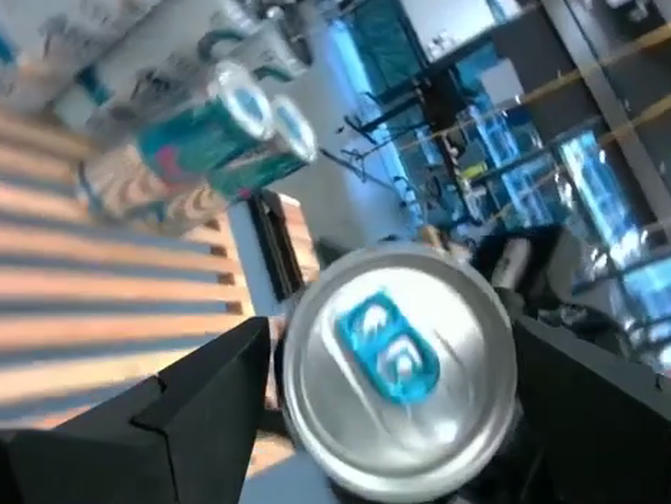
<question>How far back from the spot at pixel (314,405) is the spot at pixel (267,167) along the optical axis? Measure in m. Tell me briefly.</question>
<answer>By about 0.198 meters.</answer>
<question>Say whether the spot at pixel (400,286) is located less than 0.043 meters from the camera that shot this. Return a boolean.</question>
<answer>false</answer>
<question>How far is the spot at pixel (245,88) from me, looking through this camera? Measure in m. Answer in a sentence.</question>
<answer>Its depth is about 0.265 meters.</answer>
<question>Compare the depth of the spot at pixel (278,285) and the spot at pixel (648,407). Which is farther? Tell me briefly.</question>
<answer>Farther: the spot at pixel (278,285)</answer>
